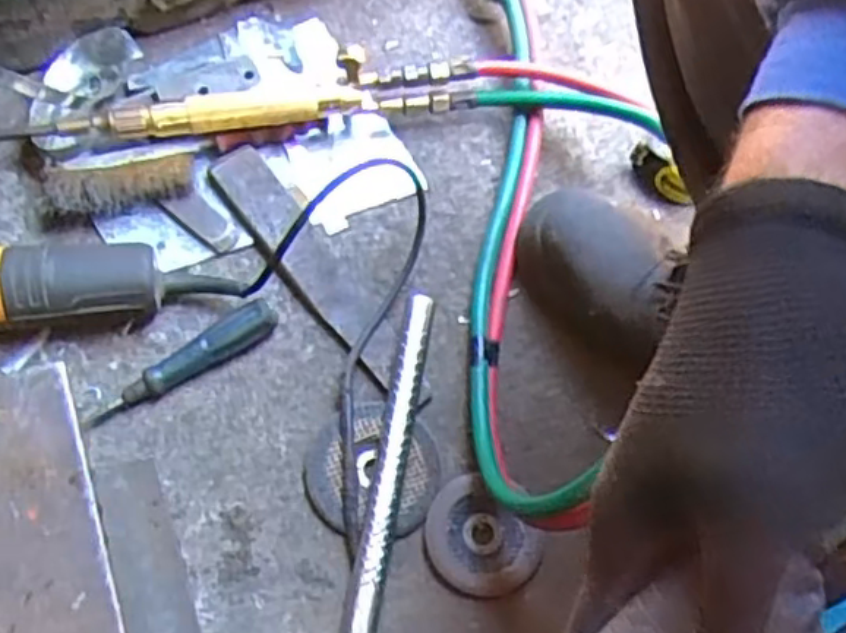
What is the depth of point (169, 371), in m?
0.601
